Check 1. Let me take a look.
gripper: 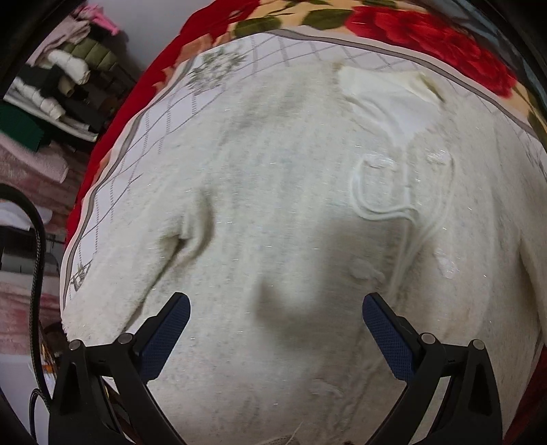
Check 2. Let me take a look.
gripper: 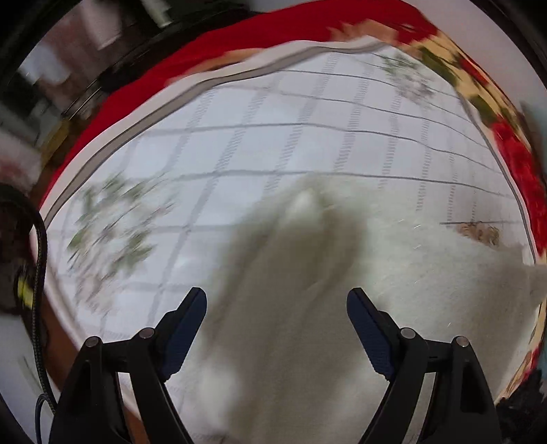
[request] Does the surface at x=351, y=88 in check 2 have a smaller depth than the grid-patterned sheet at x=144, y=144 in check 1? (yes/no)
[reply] yes
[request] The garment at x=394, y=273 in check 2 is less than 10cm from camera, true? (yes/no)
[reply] no
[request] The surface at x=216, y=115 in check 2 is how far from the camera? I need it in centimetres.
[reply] 20.1
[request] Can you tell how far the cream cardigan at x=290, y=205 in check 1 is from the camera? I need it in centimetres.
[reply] 21.3
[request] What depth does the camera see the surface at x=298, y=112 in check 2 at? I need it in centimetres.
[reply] 21.1
